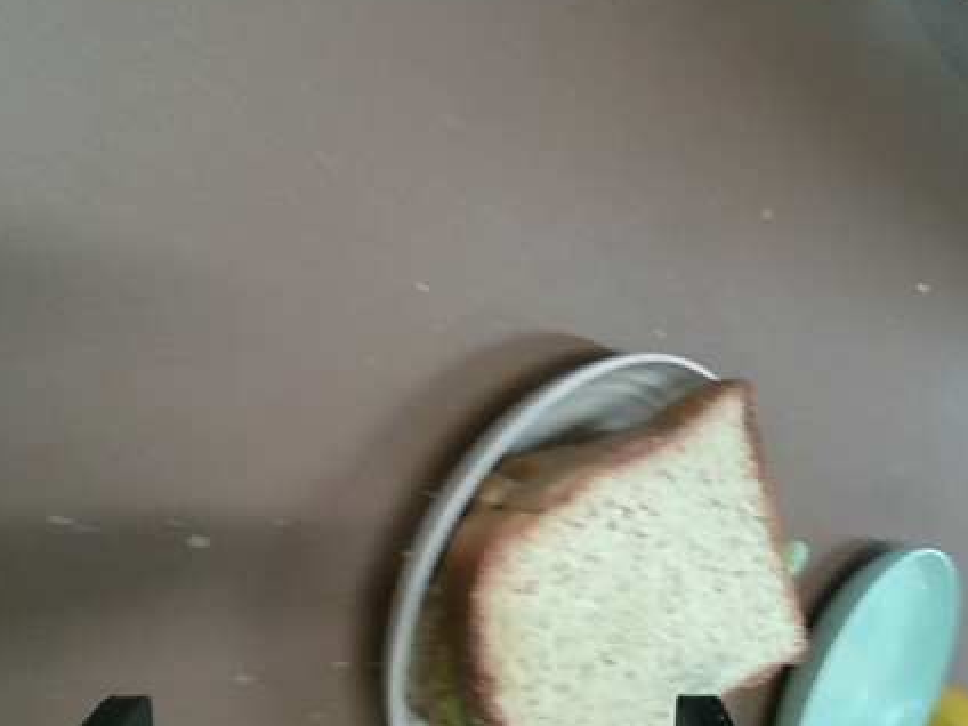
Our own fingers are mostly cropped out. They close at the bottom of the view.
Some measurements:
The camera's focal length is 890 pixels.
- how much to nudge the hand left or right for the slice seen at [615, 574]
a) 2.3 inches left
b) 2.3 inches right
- b
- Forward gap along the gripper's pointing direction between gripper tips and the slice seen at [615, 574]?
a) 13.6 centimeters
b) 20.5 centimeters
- a
